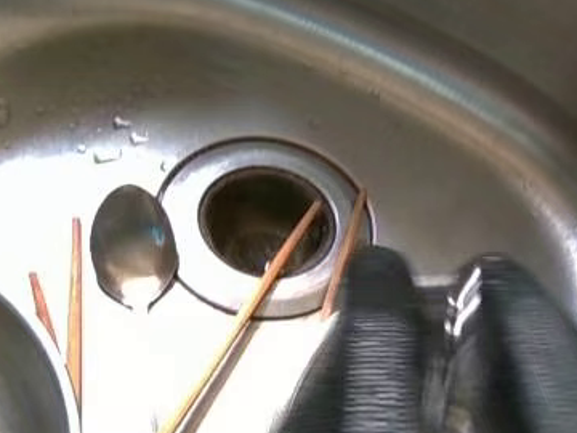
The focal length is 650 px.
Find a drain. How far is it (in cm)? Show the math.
Pixel: (236, 198)
Endpoints: (159, 194), (336, 252)
Span in pixels = √((336 - 159)² + (252 - 194)²) = 186 px
Real span ≈ 9.1 cm
Depth = focal length × real span / span in pixels = 650 × 9.1 / 186 = 31.8 cm
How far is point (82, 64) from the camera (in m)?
0.336
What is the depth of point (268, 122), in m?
0.351
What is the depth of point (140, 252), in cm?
29.4
